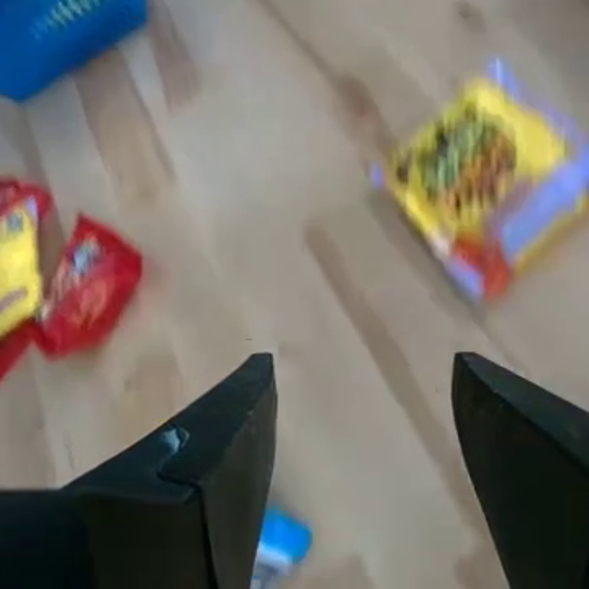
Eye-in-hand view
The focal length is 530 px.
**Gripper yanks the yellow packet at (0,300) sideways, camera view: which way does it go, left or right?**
right

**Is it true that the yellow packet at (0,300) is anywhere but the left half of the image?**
no

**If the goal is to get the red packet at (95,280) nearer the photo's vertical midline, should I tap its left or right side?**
left

